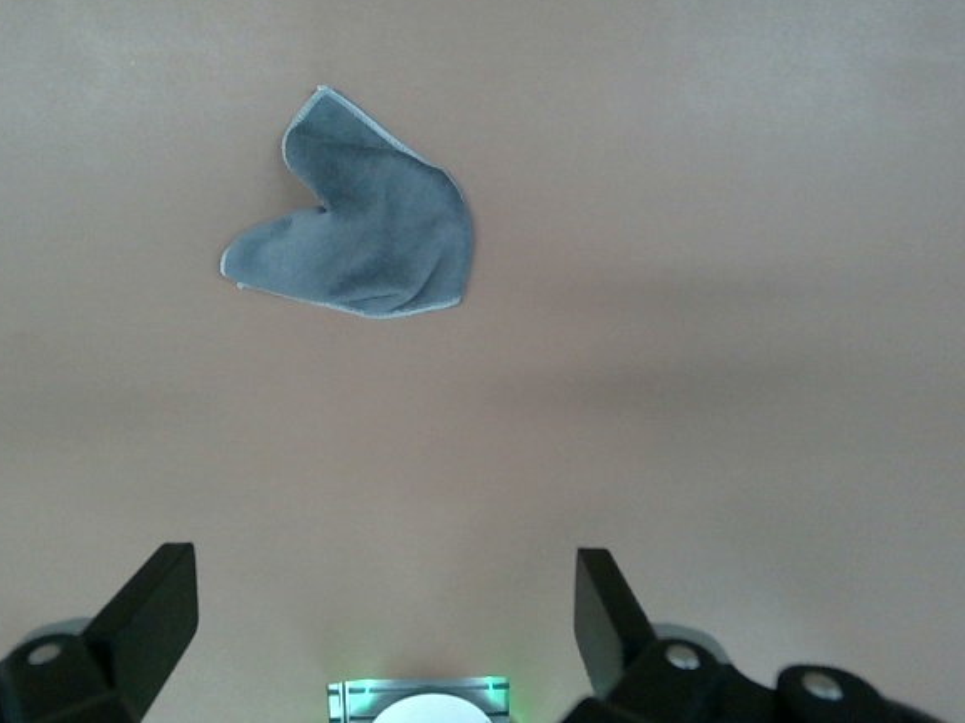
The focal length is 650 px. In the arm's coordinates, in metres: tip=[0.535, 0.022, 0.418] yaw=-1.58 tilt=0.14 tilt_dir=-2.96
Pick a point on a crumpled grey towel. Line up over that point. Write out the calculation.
Crumpled grey towel: at (356, 236)
Going straight down, the gripper lands at: (404, 276)
Error right in the picture ~ -0.038 m
Error up in the picture ~ 0.038 m
Picture right, in the arm's axes = (cos(yaw), sin(yaw)) = (cos(-1.58), sin(-1.58)) = (-0.009, -1.000)
Picture up, in the arm's axes = (-sin(yaw), cos(yaw)) = (1.000, -0.009)
Move = error right * picture right + error up * picture up = -0.038 * (-0.009, -1.000) + 0.038 * (1.000, -0.009) = (0.038, 0.038) m
New position = tip + move = (0.535, 0.022) + (0.038, 0.038) = (0.573, 0.060) m
Length of the move = sqrt(0.038**2 + 0.038**2) = 0.054 m
Already lined up (within 0.02 m)? 0.054 >= 0.02, so no
